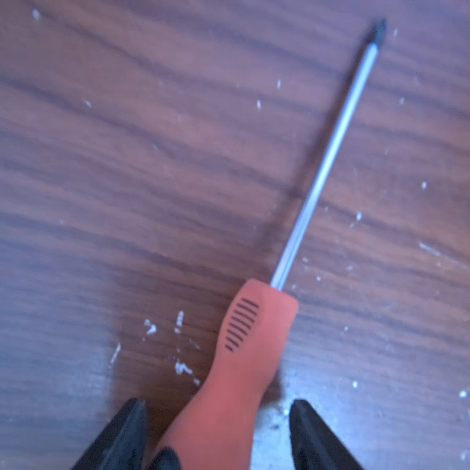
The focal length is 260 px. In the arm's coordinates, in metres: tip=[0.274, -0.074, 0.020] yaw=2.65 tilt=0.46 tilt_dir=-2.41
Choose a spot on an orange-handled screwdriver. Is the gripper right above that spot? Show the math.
Orange-handled screwdriver: at (245, 349)
Where the gripper would land: (214, 402)
Error right in the picture ≈ 0.006 m
Error up in the picture ≈ 0.024 m
Picture right, in the arm's axes = (cos(yaw), sin(yaw)) = (cos(2.65), sin(2.65)) = (-0.882, 0.472)
Picture up, in the arm's axes = (-sin(yaw), cos(yaw)) = (-0.472, -0.882)
Move = error right × picture right + error up × picture up = 0.006 × (-0.882, 0.472) + 0.024 × (-0.472, -0.882) = (-0.017, -0.018) m
Target = tip + move = (0.274, -0.074) + (-0.017, -0.018) = (0.257, -0.092) m
Length of the move = √((-0.017)² + (-0.018)²) = 0.025 m
Lined up (within 0.02 m)? 0.025 ≥ 0.02, so no
